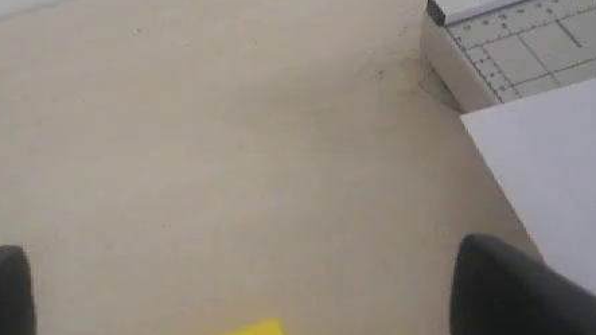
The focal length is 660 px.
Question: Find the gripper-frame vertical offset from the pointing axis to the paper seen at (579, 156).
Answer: 3.9 cm down.

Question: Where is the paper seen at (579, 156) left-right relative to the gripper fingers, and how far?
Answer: 14.6 cm right.

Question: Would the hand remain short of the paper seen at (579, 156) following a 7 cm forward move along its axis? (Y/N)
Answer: Y.

